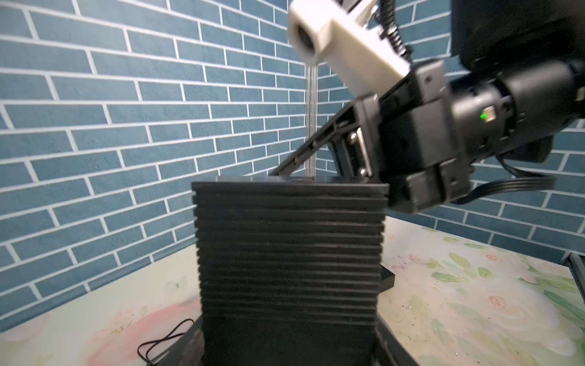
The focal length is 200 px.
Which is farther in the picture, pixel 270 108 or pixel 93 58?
pixel 270 108

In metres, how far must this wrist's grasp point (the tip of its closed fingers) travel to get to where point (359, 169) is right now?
0.091

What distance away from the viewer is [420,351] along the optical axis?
295 millimetres

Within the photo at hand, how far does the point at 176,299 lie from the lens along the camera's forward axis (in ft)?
1.308

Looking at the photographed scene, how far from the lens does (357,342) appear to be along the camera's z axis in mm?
72

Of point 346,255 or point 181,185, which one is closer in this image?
point 346,255

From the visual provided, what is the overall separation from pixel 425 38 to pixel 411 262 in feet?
1.741

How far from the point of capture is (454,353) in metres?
0.293

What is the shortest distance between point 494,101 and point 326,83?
0.711 m

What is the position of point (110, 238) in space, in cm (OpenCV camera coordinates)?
(-38.7, 7.8, 45.4)

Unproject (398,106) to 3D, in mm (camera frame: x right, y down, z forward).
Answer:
(63, -48, 113)

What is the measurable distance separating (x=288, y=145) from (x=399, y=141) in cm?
69.9

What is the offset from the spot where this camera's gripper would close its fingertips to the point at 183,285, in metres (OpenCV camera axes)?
(-0.210, 0.116, 0.336)

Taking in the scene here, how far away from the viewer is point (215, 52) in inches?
20.42

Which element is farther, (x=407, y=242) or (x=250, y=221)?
(x=407, y=242)

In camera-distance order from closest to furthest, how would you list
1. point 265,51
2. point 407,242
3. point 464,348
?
point 464,348
point 407,242
point 265,51

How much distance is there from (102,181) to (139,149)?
92mm

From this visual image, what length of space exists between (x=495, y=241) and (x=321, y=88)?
2.248ft

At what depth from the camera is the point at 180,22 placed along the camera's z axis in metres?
0.453

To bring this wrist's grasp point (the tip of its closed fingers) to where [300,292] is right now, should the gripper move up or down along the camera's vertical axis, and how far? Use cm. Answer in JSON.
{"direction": "up", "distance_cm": 2.1}

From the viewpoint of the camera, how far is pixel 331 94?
2.433ft

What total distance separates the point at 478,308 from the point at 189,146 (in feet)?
2.239

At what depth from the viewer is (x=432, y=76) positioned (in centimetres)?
9.6

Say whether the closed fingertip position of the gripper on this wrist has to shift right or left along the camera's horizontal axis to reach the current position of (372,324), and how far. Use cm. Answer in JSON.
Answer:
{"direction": "right", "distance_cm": 3.1}

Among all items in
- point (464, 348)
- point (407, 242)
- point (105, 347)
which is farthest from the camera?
point (407, 242)

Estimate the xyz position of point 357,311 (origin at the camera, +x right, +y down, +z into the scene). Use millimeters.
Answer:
(25, 36, 70)

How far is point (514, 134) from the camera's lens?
125 mm
